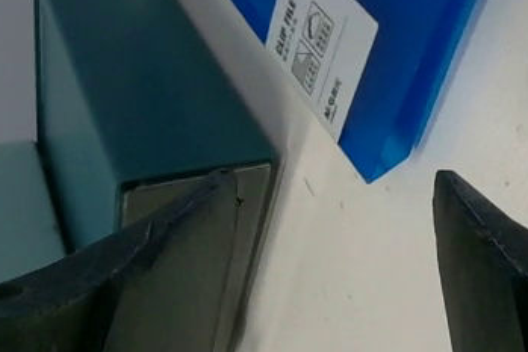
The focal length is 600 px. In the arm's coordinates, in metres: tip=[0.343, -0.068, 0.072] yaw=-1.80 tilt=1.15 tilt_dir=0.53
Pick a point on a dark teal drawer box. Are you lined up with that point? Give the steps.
Dark teal drawer box: at (138, 89)
Where the gripper would land if lowered vertically: (503, 153)
Gap right in the image ≈ -0.199 m
Gap up in the image ≈ 0.003 m
Image right, in the arm's axes = (cos(yaw), sin(yaw)) = (cos(-1.80), sin(-1.80)) = (-0.227, -0.974)
Image up, in the arm's axes = (-sin(yaw), cos(yaw)) = (0.974, -0.227)
Move = gap right * image right + gap up * image up = -0.199 * (-0.227, -0.974) + 0.003 * (0.974, -0.227) = (0.048, 0.193) m
Target = tip + move = (0.343, -0.068) + (0.048, 0.193) = (0.391, 0.125) m
Length of the move = sqrt(0.048^2 + 0.193^2) = 0.199 m
Lined up (within 0.02 m)? 0.199 >= 0.02, so no
